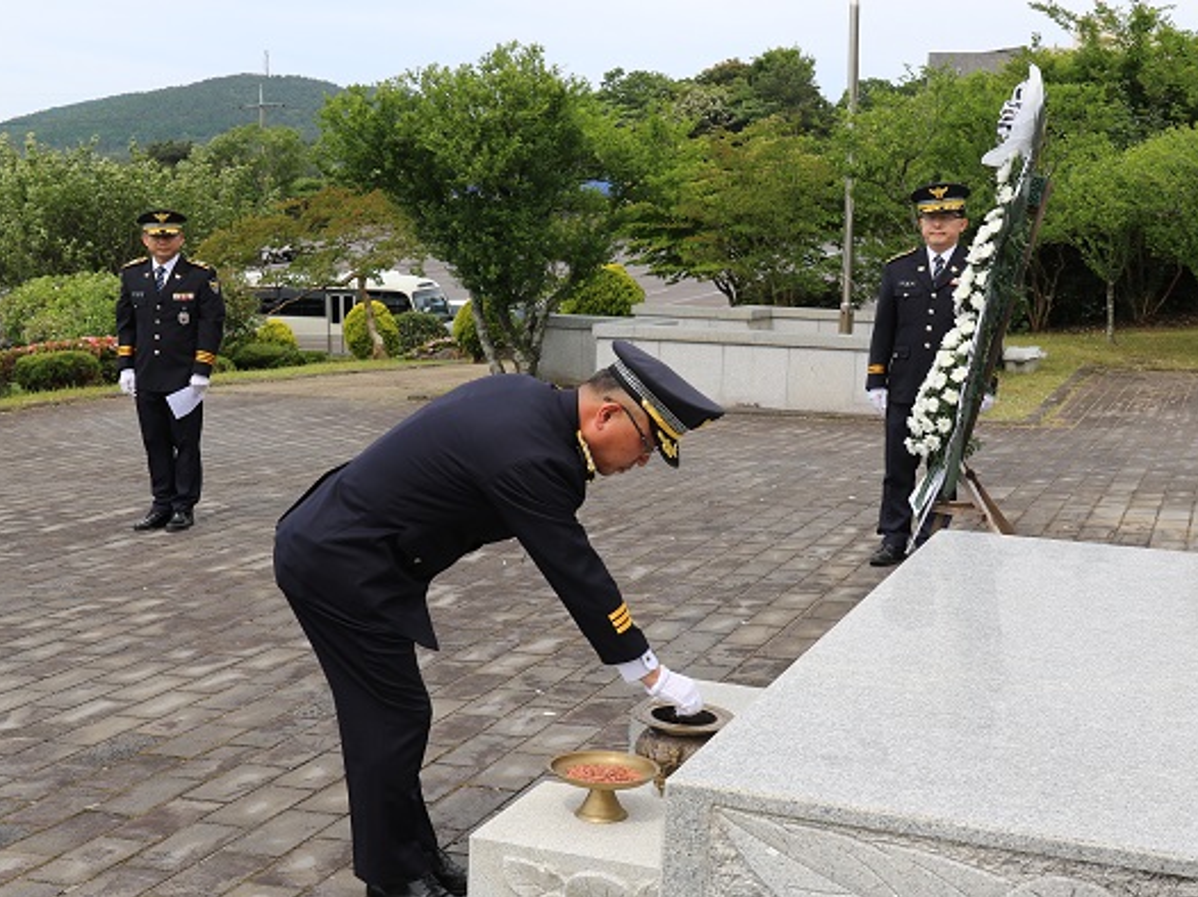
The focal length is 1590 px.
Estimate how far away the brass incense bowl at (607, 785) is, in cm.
371.1
